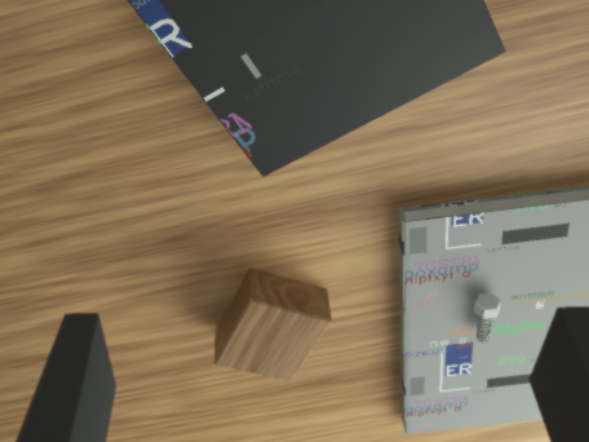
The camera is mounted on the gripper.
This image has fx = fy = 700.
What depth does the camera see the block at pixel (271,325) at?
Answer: 14.9 inches
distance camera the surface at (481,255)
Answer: 14.8 inches
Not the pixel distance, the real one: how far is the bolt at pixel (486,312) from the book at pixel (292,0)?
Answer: 8.1 inches
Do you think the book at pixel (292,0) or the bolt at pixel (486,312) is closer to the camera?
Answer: The book
